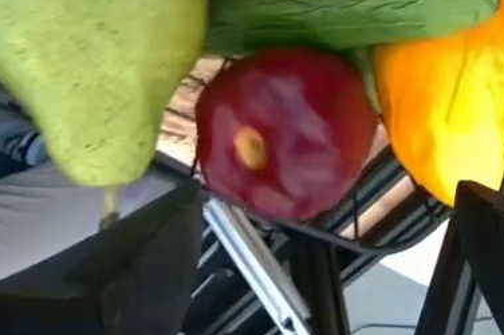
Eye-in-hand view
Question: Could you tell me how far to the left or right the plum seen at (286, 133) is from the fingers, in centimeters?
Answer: My estimate is 1.4 centimeters to the left.

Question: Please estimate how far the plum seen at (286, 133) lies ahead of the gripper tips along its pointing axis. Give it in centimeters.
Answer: About 4.4 centimeters.

